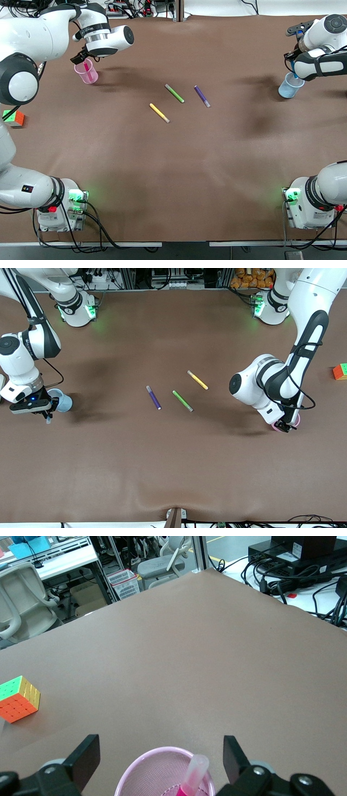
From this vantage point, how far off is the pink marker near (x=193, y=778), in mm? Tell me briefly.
The camera is 180 millimeters from the pink marker near (x=193, y=778).
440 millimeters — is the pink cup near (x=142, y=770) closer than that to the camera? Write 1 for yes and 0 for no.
1
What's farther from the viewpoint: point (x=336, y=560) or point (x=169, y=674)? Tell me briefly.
Probably point (x=336, y=560).
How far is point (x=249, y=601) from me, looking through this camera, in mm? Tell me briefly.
555 millimeters, roughly.
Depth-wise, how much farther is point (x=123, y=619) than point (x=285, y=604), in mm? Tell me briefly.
143 millimeters.
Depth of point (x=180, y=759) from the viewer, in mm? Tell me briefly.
Estimated at 212 millimeters.
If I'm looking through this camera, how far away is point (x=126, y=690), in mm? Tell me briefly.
It's roughly 424 millimeters from the lens.
